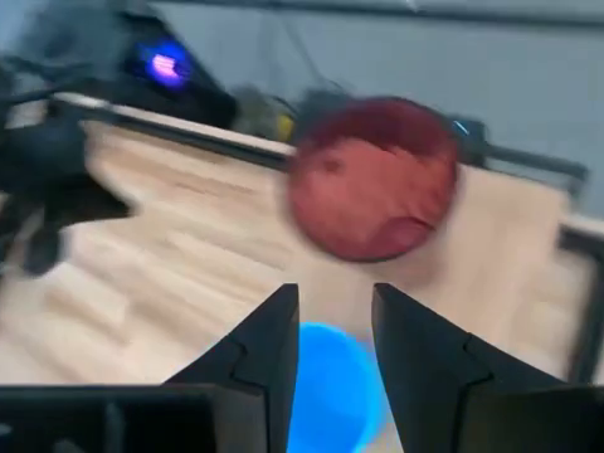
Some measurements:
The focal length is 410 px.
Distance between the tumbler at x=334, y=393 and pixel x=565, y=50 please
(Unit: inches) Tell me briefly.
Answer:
I get 65.9 inches.
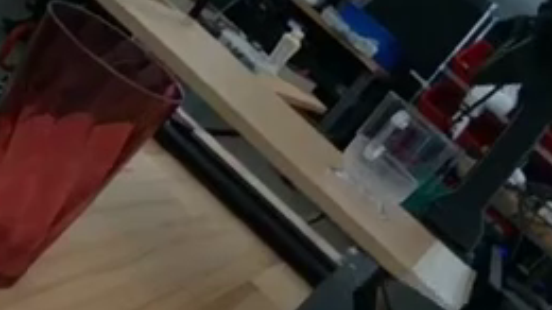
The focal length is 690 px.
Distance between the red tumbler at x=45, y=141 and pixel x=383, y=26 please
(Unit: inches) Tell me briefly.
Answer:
I get 170.3 inches.
